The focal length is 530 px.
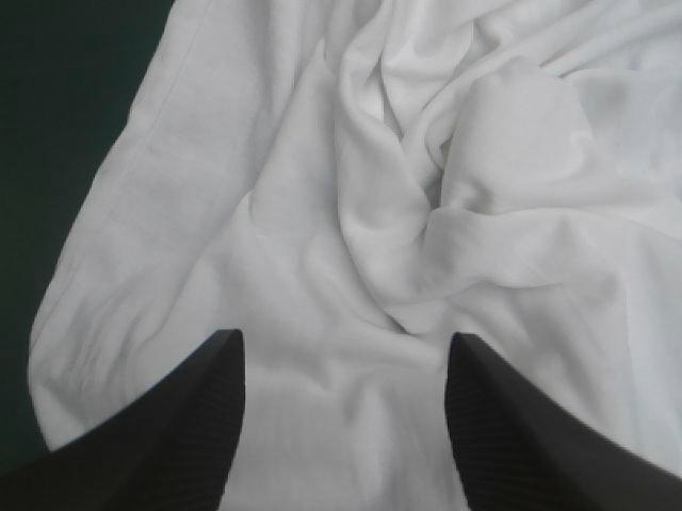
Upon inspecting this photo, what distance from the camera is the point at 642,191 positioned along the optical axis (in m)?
0.20

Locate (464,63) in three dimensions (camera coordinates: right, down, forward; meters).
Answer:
(0.050, -0.067, 0.212)

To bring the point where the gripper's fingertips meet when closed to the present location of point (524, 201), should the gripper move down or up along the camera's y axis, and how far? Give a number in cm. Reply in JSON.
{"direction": "up", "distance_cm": 4.3}

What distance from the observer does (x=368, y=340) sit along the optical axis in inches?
8.06

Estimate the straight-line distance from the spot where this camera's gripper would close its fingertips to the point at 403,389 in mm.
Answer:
92

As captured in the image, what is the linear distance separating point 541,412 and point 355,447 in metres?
0.13

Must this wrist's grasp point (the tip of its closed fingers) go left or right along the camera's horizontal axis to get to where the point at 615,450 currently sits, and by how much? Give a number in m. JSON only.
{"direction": "right", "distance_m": 0.038}

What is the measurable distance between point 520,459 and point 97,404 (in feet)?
0.63

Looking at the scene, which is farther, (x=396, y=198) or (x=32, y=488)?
(x=396, y=198)

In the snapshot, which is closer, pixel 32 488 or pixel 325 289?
pixel 32 488

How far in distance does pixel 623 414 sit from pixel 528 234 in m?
0.07

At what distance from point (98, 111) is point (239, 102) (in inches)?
2.28

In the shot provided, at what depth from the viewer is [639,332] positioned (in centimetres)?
19.0

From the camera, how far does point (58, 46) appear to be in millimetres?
218

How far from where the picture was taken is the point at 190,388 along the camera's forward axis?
3.57 inches

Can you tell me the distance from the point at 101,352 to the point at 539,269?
0.576 feet

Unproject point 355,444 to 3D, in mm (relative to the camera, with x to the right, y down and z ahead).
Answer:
(6, 80, 197)

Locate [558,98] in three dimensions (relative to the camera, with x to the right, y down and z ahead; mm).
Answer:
(83, -50, 202)

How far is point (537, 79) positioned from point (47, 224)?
0.20 meters

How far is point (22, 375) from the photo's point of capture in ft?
0.72

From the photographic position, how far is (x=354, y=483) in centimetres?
19.1

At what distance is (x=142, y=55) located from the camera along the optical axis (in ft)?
0.71

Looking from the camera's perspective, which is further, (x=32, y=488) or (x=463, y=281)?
(x=463, y=281)

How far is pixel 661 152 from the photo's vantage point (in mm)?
207

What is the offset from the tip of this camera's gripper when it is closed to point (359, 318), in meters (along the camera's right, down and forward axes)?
(0.006, 0.003, 0.086)
